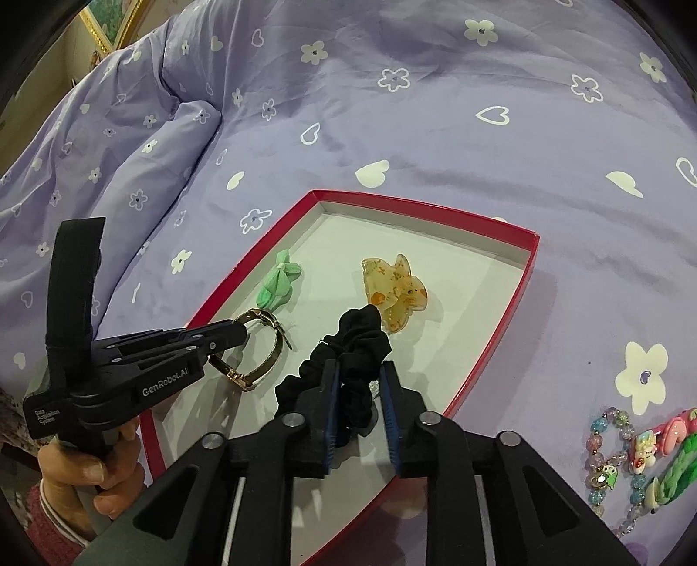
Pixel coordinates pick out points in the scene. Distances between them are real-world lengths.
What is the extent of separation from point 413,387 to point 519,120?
10.11 inches

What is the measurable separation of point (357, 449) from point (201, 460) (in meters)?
0.091

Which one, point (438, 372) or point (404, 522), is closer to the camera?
point (404, 522)

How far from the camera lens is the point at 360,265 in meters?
0.201

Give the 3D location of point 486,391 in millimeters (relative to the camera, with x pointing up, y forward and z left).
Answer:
(-46, 117, -66)

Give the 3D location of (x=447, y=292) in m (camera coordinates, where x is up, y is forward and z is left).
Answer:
(0.004, 0.158, -0.057)

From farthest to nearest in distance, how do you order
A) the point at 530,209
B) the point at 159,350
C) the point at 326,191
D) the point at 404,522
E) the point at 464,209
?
1. the point at 326,191
2. the point at 464,209
3. the point at 530,209
4. the point at 159,350
5. the point at 404,522

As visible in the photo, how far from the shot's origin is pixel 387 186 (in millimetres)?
238

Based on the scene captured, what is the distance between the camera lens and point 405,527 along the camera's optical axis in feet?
0.302

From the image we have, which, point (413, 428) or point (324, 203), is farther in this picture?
point (324, 203)

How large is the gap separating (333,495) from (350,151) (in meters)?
0.319

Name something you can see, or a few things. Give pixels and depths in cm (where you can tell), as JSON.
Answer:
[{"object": "beaded bracelet", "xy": [610, 462]}, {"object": "black scrunchie", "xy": [353, 348], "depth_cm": 13.2}]

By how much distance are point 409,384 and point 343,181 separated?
218 mm

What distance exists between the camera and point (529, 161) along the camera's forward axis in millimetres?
163

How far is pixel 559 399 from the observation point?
0.097 metres

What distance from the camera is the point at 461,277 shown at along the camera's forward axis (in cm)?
15.8

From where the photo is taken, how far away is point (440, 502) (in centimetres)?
4.5

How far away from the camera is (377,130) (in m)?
0.264
